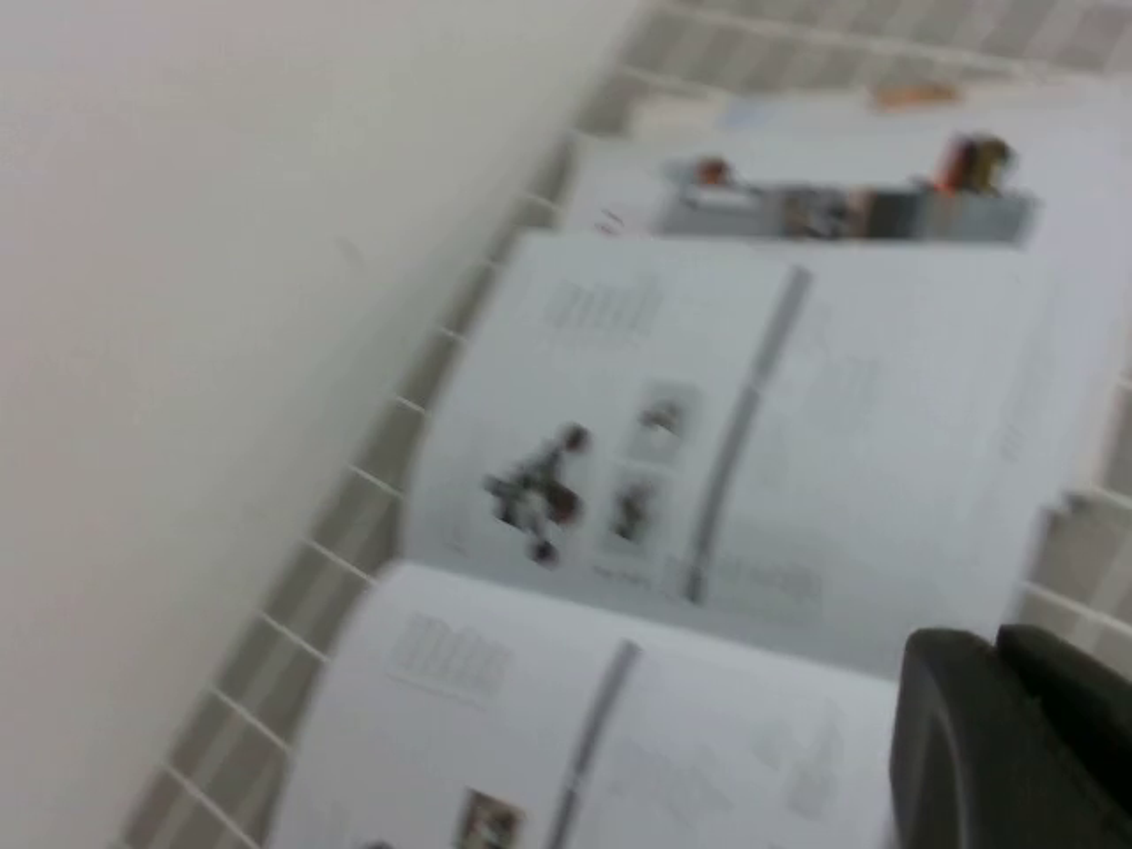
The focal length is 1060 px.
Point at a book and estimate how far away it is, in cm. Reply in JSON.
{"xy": [704, 473], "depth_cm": 53.6}
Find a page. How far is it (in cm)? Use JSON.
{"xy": [568, 460], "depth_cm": 58.0}
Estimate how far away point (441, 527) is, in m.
0.598
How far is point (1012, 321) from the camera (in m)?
0.500
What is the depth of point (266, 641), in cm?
62.1
